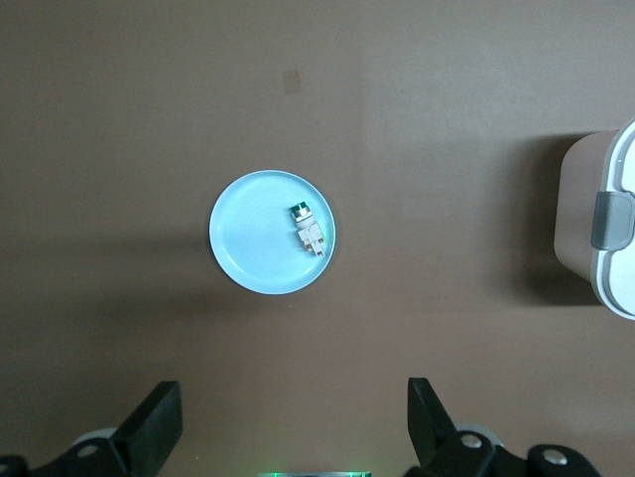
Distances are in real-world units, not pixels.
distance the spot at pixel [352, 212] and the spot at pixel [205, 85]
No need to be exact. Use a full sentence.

A straight line from the spot at pixel [352, 212] to the spot at pixel [205, 85] would be 11 inches long.

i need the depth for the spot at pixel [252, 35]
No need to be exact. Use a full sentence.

The camera is separated from the spot at pixel [252, 35] by 21 inches.

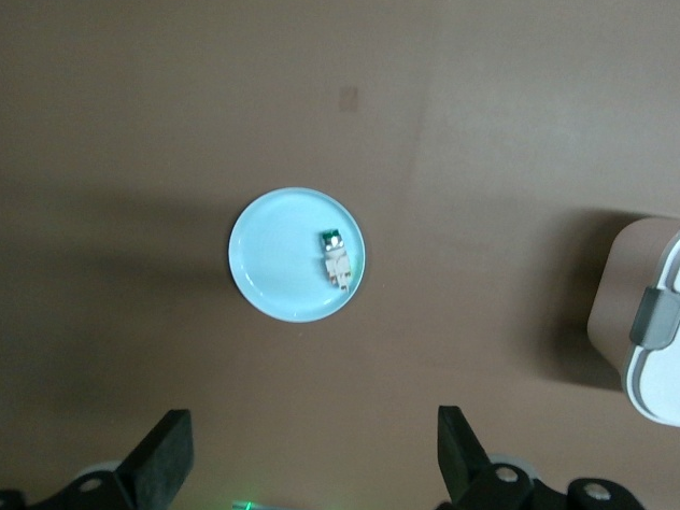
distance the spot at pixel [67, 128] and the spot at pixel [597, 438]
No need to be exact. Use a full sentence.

A straight line from the spot at pixel [67, 128] to the spot at pixel [597, 438] would be 35 inches long.

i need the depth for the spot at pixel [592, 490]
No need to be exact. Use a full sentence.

The camera is separated from the spot at pixel [592, 490] by 4 inches.

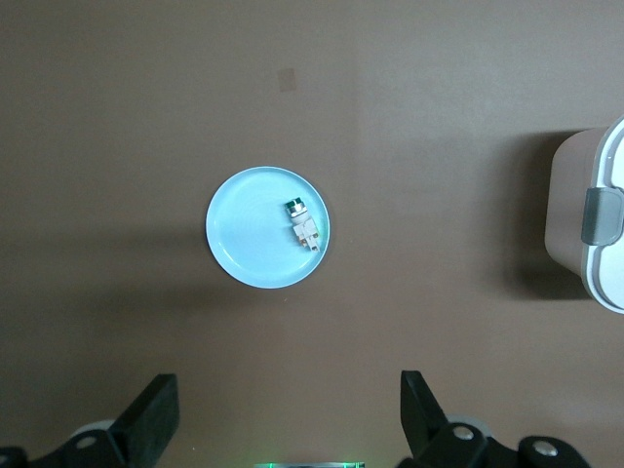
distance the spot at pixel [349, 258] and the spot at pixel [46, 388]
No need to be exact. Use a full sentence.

A straight line from the spot at pixel [349, 258] to the spot at pixel [46, 388] would be 22 inches long.

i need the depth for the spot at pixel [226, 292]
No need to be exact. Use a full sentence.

The camera is separated from the spot at pixel [226, 292] by 24 inches.

